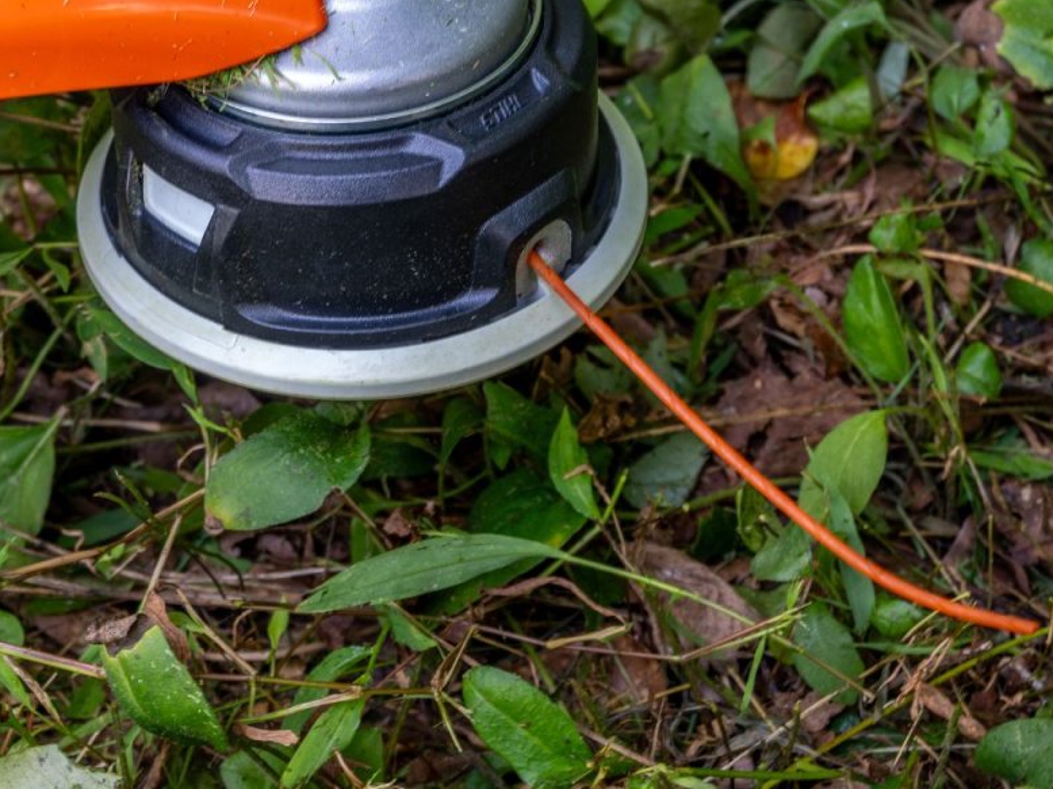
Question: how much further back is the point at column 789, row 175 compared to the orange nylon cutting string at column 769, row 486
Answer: 147 mm

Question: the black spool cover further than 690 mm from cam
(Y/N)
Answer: N

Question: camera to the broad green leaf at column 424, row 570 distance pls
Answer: 539 mm

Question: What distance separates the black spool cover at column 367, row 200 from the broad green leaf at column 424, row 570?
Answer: 87 mm

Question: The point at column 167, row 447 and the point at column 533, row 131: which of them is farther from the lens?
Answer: the point at column 167, row 447

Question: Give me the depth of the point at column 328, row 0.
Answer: 525 mm

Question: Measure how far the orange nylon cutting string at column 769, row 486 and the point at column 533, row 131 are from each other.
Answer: 96 mm

